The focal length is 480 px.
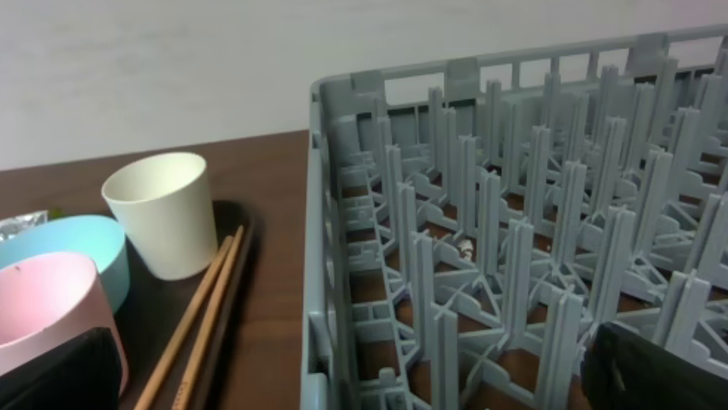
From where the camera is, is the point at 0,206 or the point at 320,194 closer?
the point at 320,194

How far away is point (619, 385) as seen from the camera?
84 millimetres

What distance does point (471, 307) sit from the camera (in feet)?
1.04

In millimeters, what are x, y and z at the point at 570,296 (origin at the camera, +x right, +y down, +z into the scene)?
(94, 42, 224)

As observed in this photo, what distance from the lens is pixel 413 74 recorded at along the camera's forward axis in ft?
1.54

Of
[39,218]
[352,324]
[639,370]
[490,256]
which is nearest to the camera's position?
[639,370]

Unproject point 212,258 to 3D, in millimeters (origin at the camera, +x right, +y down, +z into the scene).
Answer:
(-122, 43, 383)

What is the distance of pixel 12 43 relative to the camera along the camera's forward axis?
0.53m

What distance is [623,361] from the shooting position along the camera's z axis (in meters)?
0.09

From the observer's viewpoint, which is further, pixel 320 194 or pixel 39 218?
pixel 39 218

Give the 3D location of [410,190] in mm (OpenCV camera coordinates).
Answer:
(28, -9, 297)

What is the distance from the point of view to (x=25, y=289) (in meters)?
0.27

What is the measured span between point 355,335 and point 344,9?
1.246 feet

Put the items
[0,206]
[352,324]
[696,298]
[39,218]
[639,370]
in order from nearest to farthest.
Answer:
[639,370], [696,298], [352,324], [39,218], [0,206]

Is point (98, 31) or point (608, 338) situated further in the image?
point (98, 31)

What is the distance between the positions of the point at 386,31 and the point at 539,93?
188 millimetres

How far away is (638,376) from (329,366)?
120 mm

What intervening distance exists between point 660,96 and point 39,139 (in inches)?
27.74

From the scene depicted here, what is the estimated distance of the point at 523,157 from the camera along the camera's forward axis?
47.1 centimetres

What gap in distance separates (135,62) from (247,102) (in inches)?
5.40

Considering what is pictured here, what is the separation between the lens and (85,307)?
239 mm

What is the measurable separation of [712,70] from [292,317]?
17.92 inches

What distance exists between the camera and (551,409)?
0.25m
